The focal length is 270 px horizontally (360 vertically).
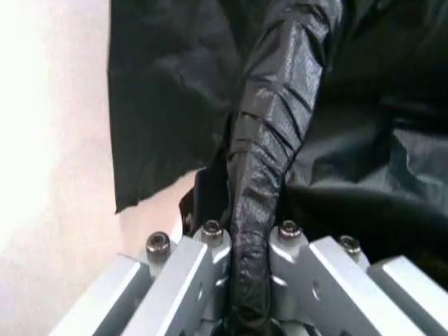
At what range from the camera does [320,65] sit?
112mm

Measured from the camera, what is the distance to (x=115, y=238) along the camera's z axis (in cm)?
36.8

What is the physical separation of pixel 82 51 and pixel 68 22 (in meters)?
0.022

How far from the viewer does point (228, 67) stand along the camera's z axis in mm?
313

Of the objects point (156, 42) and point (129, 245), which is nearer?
point (156, 42)

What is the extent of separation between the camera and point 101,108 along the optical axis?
283 millimetres

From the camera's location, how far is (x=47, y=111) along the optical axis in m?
0.262

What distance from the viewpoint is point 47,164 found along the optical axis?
284mm

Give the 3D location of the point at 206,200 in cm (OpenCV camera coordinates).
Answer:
(-0.7, 1.0, 11.0)

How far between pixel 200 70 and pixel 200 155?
3.34 inches

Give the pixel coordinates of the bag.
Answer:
[266,170]

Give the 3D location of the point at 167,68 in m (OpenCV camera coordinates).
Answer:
(-0.057, -0.074, 0.266)

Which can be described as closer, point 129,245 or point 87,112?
point 87,112

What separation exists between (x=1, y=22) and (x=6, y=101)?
0.055 meters

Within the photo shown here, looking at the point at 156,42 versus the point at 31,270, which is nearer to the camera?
the point at 156,42

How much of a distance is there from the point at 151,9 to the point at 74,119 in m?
0.127

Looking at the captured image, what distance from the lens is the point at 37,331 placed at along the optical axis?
15.12 inches

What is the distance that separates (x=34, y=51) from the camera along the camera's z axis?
23.5cm
